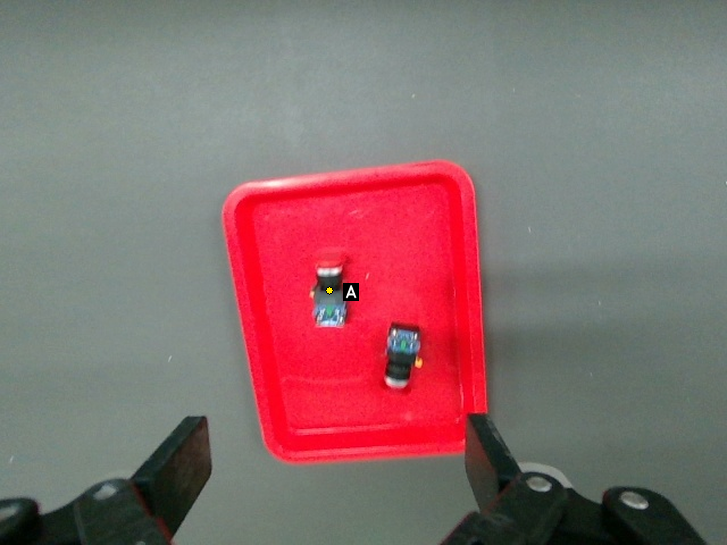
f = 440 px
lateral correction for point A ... left
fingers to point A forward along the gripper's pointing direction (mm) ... 315
